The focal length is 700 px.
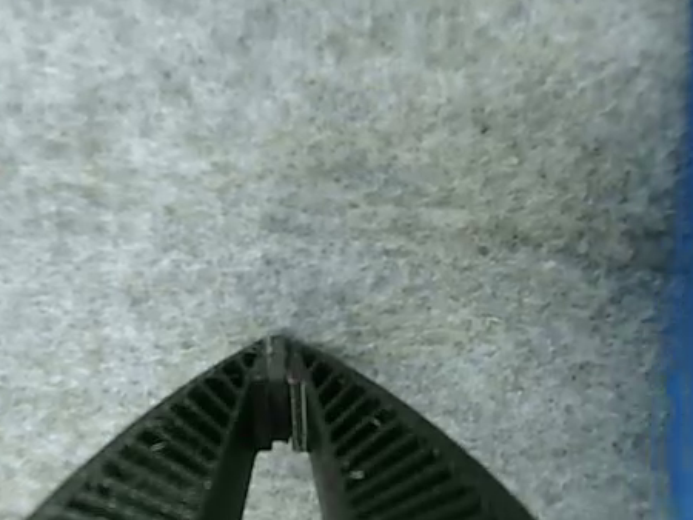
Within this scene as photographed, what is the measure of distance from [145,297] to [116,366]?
0.015 meters

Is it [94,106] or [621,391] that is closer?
[94,106]

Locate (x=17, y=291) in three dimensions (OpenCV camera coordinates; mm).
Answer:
(-56, 5, 118)

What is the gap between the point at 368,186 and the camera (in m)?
0.113

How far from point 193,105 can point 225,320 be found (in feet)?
0.123

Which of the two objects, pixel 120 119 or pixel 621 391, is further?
pixel 621 391

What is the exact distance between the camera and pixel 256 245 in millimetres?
117

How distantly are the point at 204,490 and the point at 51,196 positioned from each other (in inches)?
2.13

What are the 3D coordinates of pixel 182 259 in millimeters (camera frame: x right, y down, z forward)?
(-28, 0, 117)

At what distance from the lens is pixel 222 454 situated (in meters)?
0.097

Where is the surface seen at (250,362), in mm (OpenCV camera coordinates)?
(-17, 18, 121)

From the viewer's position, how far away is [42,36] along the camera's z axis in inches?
4.01

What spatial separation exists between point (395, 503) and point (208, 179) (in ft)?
0.186

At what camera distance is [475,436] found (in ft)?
0.439

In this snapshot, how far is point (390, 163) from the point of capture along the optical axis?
0.112 metres

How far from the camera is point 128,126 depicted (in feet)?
0.354

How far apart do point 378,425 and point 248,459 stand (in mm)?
23

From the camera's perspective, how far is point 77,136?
108 mm

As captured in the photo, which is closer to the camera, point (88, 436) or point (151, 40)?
point (151, 40)

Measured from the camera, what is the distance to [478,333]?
0.411 feet

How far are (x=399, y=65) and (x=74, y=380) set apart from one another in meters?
0.079
